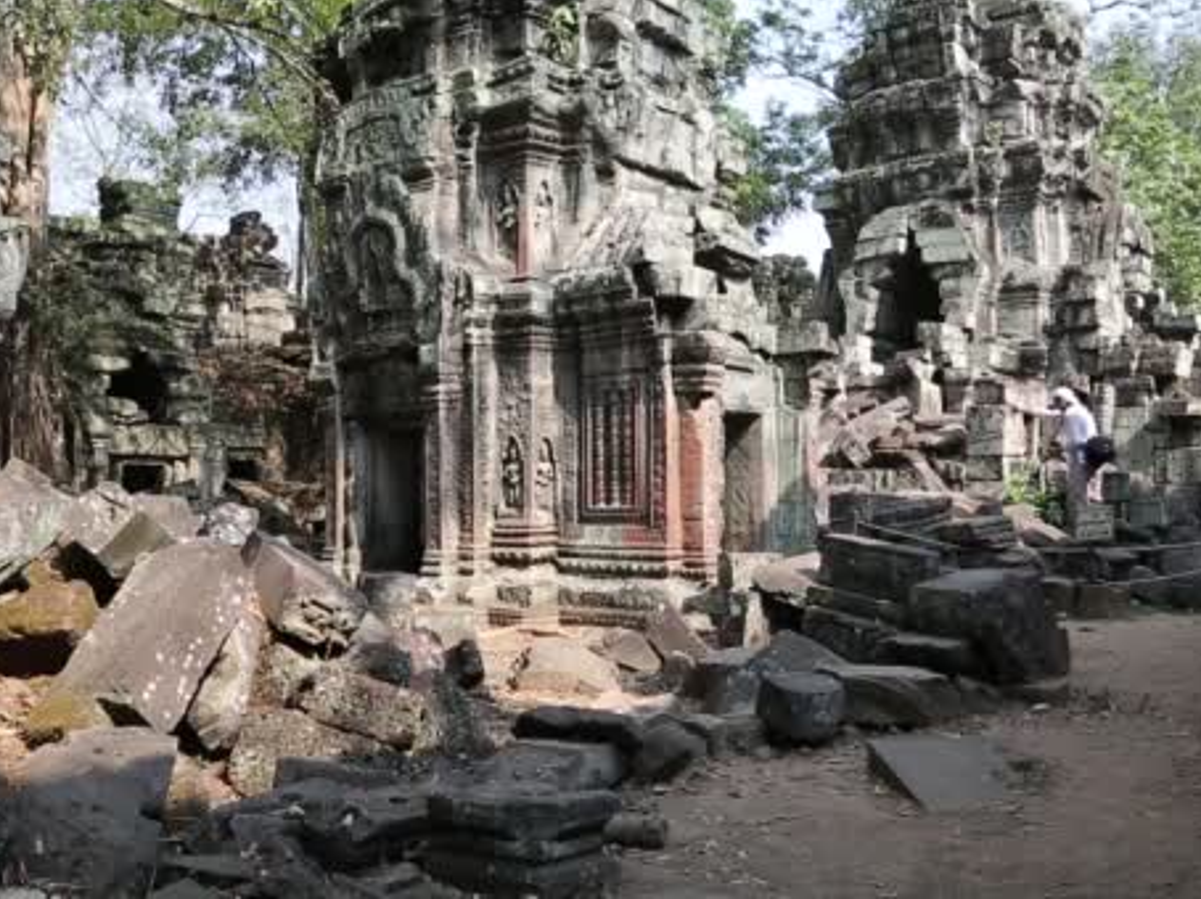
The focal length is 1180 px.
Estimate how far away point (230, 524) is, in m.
6.363
